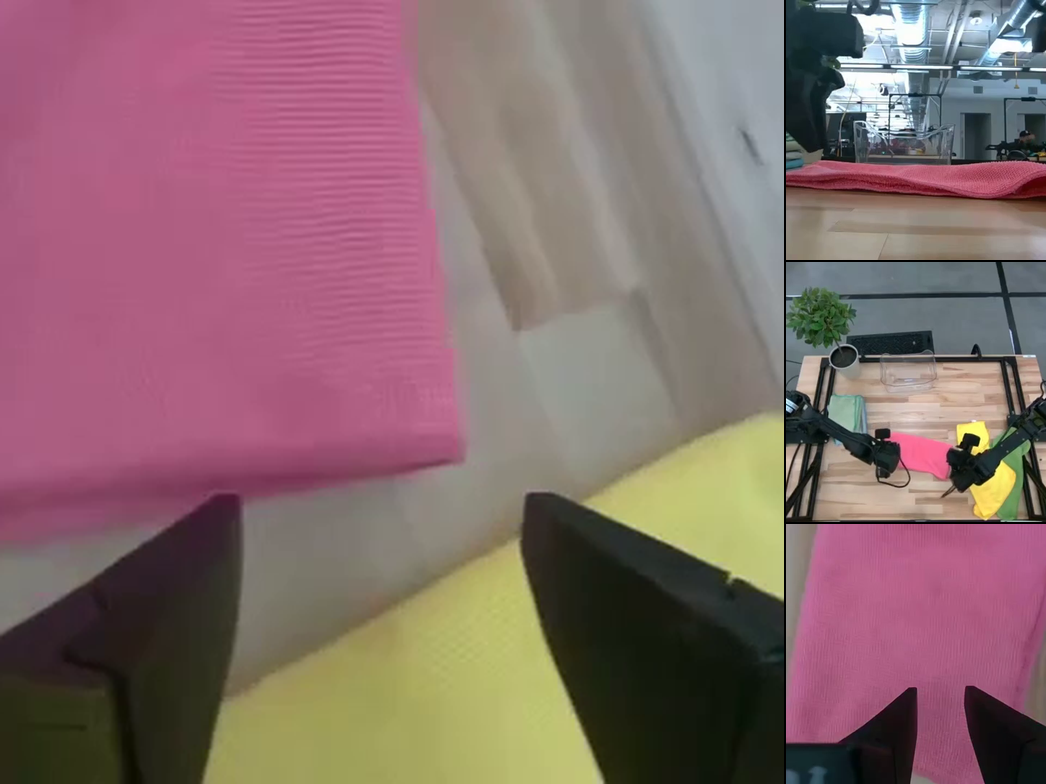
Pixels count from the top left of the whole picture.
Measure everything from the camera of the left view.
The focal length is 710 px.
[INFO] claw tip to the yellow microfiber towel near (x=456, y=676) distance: 49 mm
